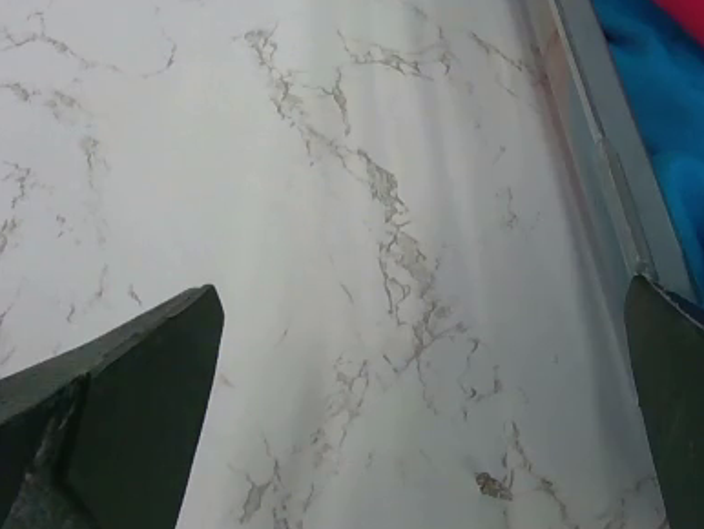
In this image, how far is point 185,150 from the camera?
0.942 feet

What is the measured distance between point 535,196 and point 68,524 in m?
0.21

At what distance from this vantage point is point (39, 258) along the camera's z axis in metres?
0.27

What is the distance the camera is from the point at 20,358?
9.79 inches

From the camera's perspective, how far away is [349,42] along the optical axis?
312 mm

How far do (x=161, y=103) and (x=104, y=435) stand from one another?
222 millimetres

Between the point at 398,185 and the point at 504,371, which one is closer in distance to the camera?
the point at 504,371

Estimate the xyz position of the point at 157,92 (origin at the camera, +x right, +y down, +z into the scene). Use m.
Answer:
(-0.081, -0.072, 0.303)

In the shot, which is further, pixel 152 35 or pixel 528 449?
pixel 152 35

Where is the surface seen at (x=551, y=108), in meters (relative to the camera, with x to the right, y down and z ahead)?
(0.083, -0.065, 0.288)

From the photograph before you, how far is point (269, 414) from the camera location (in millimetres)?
233

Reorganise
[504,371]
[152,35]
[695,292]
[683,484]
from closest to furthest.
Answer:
1. [683,484]
2. [695,292]
3. [504,371]
4. [152,35]

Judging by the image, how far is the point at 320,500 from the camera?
21.9 cm

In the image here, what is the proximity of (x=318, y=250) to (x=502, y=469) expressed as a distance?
0.324 ft

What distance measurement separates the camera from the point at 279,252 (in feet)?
0.86

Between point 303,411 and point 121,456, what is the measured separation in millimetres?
128

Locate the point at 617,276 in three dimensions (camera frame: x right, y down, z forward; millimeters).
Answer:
(93, 4, 243)

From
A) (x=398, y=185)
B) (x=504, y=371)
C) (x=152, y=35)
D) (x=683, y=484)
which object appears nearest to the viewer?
(x=683, y=484)

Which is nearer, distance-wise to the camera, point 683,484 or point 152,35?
point 683,484

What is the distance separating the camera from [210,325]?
147 millimetres

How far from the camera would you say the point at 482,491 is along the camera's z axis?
217 mm

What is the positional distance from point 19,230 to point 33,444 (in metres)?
0.21

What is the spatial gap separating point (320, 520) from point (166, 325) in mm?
115
